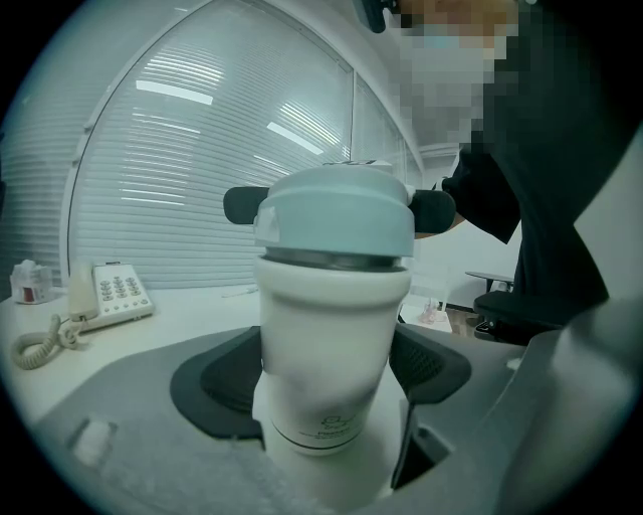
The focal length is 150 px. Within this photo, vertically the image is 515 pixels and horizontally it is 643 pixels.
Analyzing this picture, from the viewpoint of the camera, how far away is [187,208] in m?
0.345

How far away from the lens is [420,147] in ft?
7.190

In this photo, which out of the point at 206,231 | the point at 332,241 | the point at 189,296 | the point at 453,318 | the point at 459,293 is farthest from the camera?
the point at 459,293

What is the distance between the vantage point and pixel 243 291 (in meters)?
0.432

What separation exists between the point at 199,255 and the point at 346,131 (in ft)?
3.321

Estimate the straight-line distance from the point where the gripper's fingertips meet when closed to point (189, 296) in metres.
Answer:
0.432

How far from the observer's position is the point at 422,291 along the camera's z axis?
1.477 m

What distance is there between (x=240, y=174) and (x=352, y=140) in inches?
30.02

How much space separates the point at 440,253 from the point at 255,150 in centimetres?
328.1

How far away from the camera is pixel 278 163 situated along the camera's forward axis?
52.8cm

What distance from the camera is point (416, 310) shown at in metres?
0.987

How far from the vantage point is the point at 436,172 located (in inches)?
96.27

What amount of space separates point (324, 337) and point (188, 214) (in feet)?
1.710

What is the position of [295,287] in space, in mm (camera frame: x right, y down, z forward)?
(-9, 11, 50)

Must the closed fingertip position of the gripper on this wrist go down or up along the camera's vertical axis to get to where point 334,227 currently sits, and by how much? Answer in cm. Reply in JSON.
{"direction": "up", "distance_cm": 6.3}

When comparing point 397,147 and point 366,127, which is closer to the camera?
point 366,127

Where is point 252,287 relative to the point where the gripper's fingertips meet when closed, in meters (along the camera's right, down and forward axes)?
(-0.250, 0.053, 0.370)

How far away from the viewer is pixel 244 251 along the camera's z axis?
0.487m

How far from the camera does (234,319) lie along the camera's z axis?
265mm

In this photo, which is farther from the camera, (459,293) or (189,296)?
(459,293)

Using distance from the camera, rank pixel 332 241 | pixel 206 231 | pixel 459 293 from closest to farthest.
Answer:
pixel 332 241 → pixel 206 231 → pixel 459 293

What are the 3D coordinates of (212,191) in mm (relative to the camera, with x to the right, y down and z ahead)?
(-348, -200, 389)

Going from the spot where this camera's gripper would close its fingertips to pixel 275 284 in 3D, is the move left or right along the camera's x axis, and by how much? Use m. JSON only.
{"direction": "left", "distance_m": 0.026}

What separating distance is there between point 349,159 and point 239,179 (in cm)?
66.6

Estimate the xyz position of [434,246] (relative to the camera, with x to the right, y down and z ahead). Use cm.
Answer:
(217.8, -17.4, 260.2)

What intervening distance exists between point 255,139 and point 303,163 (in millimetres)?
229
